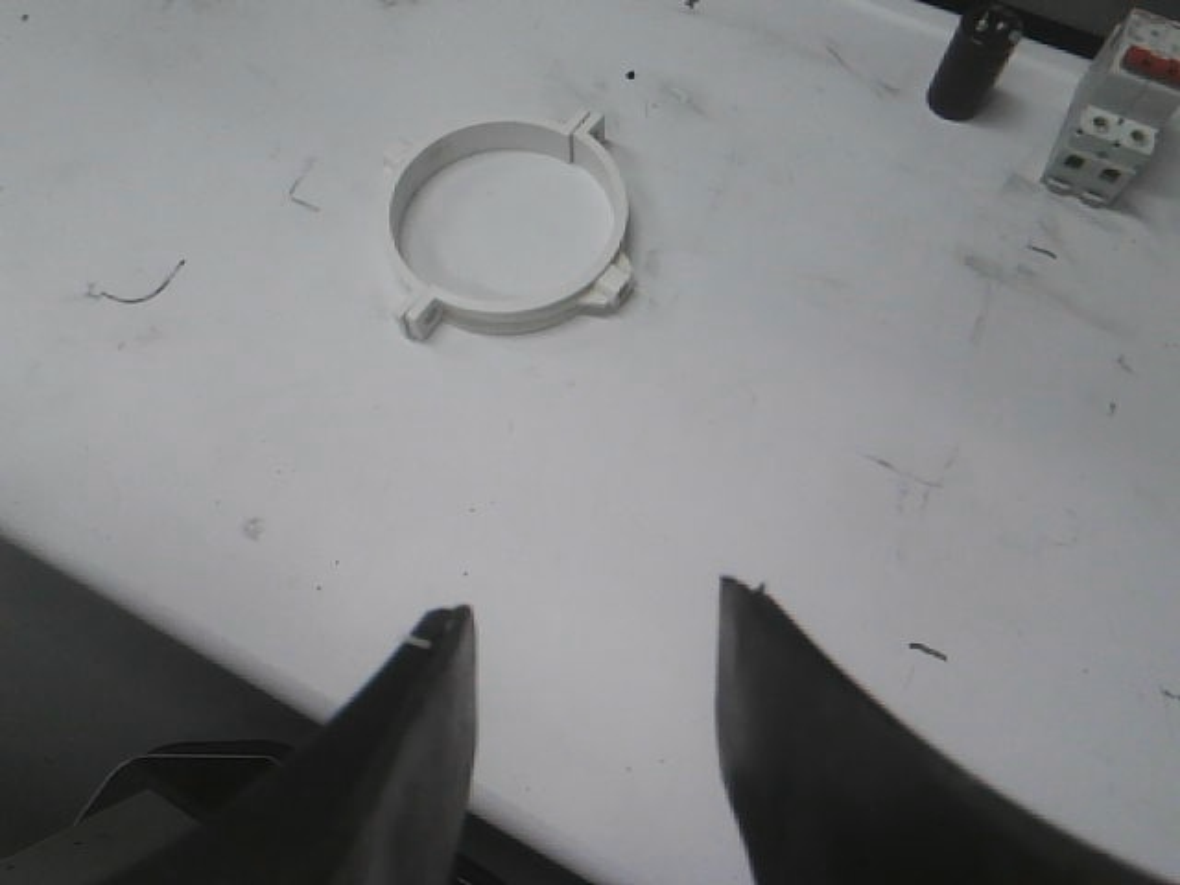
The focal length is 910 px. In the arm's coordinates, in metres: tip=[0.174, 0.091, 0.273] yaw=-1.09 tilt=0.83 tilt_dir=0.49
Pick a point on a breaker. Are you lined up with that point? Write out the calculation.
Breaker: at (1129, 93)
Where the gripper would land if lowered straight down: (613, 817)
Offset right in the image: about 0.248 m
Offset up in the image: about 0.299 m
Image right, in the arm's axes = (cos(yaw), sin(yaw)) = (cos(-1.09), sin(-1.09)) = (0.462, -0.887)
Image up, in the arm's axes = (-sin(yaw), cos(yaw)) = (0.887, 0.462)
Move = offset right * image right + offset up * image up = 0.248 * (0.462, -0.887) + 0.299 * (0.887, 0.462) = (0.380, -0.082) m
New position = tip + move = (0.174, 0.091) + (0.380, -0.082) = (0.554, 0.009) m
Length of the move = sqrt(0.380^2 + (-0.082)^2) = 0.389 m
Lined up (within 0.02 m)? 0.389 >= 0.02, so no
